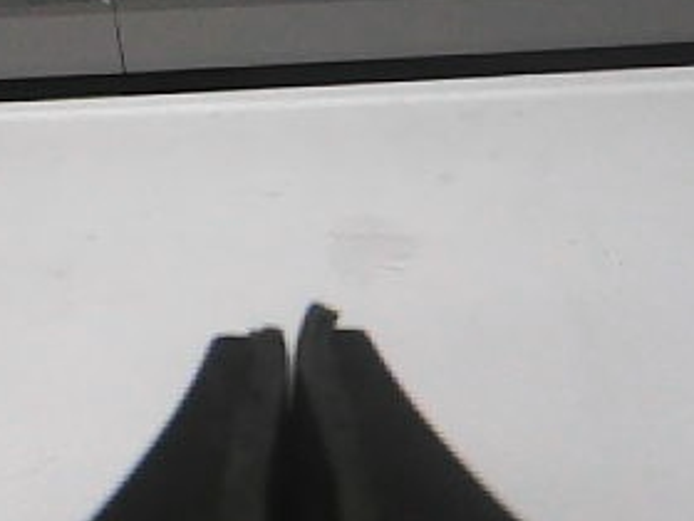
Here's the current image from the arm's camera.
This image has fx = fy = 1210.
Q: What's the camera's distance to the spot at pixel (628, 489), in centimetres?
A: 42.1 cm
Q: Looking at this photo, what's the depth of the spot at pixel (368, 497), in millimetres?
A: 91 mm
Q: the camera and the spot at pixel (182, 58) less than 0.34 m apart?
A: no
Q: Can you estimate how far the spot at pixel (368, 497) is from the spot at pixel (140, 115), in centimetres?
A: 53.0 cm
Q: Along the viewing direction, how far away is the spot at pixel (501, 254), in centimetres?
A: 51.4 cm
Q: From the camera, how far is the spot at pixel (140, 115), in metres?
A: 0.602 m
